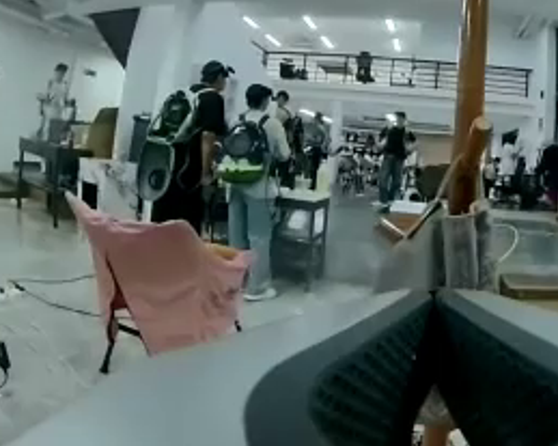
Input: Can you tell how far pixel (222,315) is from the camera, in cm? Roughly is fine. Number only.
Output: 186
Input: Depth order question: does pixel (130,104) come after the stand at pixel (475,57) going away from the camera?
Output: Yes
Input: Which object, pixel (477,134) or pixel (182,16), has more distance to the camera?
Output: pixel (182,16)
